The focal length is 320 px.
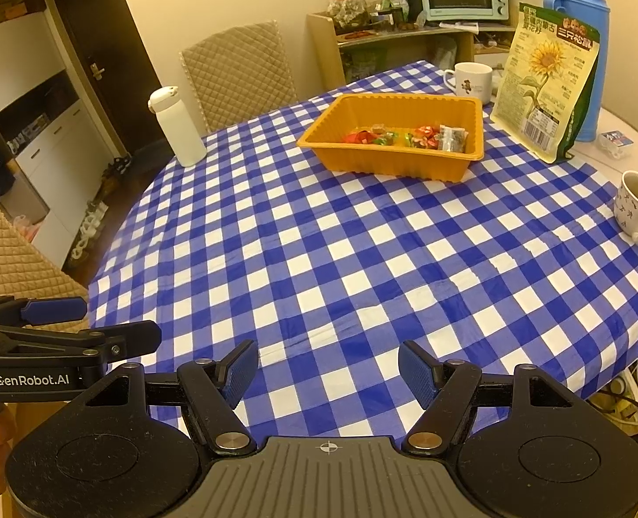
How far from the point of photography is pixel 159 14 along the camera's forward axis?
3.379 ft

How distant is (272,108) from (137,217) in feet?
3.16

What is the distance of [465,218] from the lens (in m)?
0.40

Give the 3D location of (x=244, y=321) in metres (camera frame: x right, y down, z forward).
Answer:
(-0.086, 0.073, 0.370)

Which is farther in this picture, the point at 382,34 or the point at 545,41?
the point at 382,34

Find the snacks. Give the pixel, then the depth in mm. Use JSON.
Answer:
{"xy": [425, 139], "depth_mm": 516}

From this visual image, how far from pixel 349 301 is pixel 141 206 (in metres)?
0.52

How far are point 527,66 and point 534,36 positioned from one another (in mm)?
64

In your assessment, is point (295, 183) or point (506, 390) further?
point (295, 183)

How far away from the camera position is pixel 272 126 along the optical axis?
27.60 inches

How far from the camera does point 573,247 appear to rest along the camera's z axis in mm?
322

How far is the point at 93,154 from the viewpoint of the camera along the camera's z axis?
240.5 centimetres

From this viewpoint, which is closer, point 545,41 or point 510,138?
point 545,41

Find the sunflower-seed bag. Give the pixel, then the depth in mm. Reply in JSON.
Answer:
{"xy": [547, 91], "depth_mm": 393}

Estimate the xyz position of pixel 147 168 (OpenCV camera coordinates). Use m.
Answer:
(-1.526, -0.813, 2.568)

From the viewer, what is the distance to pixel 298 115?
710mm

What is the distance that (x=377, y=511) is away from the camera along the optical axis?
3.8 centimetres

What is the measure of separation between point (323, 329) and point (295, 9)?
146.3cm

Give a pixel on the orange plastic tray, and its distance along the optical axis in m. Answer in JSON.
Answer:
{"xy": [417, 163], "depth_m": 0.441}

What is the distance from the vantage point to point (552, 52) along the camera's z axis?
1.168 feet

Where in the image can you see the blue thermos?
(582, 21)
